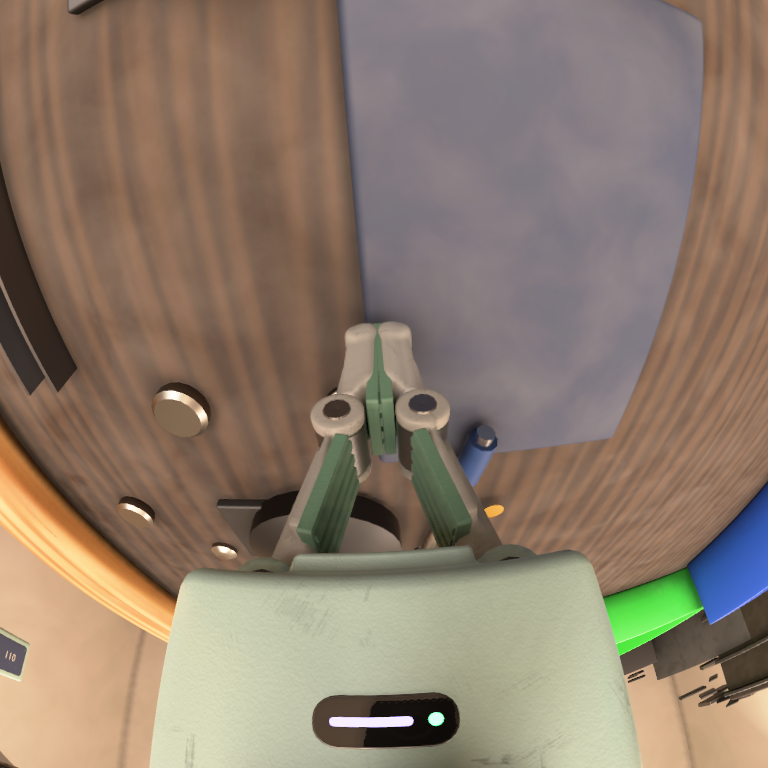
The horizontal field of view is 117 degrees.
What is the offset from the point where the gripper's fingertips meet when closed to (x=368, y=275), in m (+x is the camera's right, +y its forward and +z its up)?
(-0.004, 0.002, 0.036)

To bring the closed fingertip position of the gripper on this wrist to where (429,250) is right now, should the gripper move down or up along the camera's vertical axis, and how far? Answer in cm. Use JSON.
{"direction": "up", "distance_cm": 4.4}

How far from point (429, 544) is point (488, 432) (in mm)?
130

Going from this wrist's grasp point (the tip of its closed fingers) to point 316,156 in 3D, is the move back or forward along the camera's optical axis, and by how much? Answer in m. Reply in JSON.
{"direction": "back", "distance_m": 0.020}

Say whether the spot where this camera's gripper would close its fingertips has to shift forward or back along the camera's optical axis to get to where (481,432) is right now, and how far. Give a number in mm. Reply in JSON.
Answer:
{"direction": "forward", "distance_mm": 44}

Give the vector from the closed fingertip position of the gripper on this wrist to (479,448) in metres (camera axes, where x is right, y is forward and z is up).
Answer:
(0.048, 0.043, -0.037)

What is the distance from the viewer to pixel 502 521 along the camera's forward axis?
27.4cm

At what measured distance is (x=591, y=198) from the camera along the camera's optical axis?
0.118 m

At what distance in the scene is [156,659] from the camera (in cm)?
143.6

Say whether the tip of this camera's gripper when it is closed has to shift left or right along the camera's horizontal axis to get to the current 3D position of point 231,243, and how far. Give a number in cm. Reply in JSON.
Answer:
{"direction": "left", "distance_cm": 5.9}

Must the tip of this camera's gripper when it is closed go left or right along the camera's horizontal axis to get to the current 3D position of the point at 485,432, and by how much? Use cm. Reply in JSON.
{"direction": "right", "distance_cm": 5.2}

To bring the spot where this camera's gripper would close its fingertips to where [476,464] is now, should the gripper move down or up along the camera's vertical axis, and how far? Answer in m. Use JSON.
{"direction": "down", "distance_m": 0.046}

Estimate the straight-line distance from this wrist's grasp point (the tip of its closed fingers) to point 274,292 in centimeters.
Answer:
5.7

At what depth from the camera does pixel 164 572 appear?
0.343 meters

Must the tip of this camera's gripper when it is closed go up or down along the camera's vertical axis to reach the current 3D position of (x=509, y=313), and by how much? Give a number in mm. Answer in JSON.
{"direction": "up", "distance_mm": 25}

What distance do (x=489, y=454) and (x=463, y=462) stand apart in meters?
0.016

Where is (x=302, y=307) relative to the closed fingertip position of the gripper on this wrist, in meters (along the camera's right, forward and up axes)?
(-0.033, 0.018, 0.027)

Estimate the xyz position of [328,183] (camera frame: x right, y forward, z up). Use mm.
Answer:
(-20, 123, 73)

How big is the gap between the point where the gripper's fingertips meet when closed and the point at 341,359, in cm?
4.1
